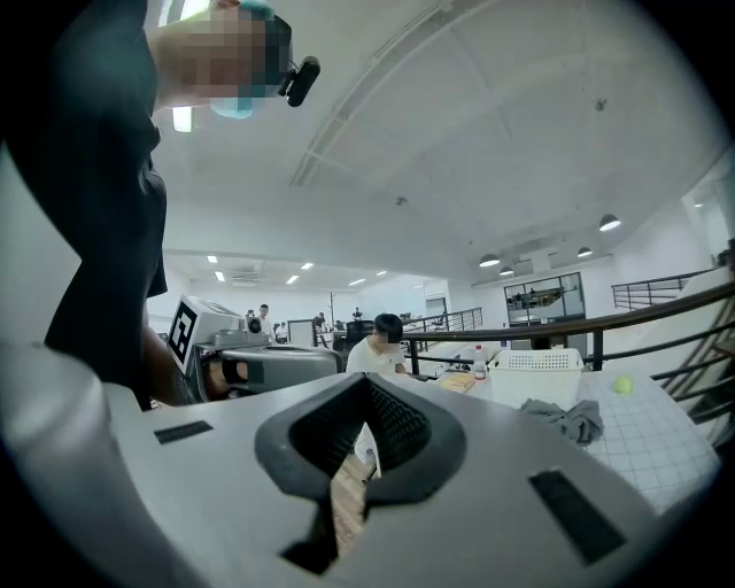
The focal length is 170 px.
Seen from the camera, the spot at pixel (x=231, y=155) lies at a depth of 5.3 feet.
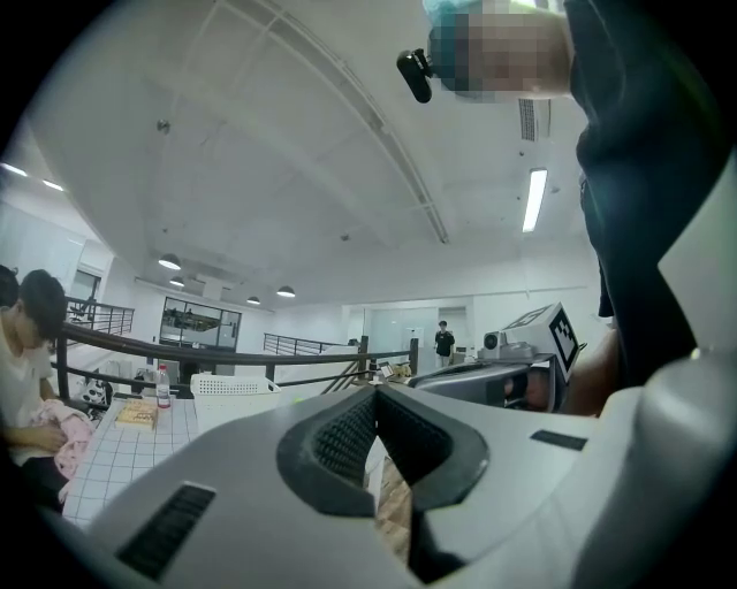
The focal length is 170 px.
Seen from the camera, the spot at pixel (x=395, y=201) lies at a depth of 9.4 feet.
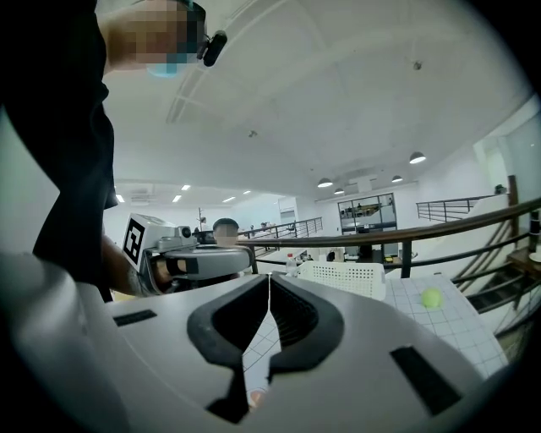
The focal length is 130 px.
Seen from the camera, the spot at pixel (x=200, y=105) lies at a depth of 5.8 feet.
